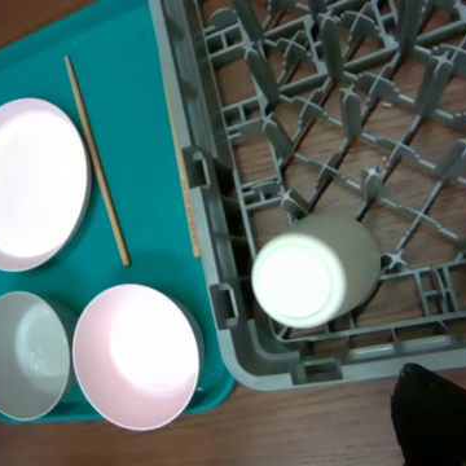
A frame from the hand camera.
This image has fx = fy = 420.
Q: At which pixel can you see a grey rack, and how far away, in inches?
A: 429,130, 12.6 in
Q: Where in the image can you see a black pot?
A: I'd need a view that shows the black pot, and this one doesn't.
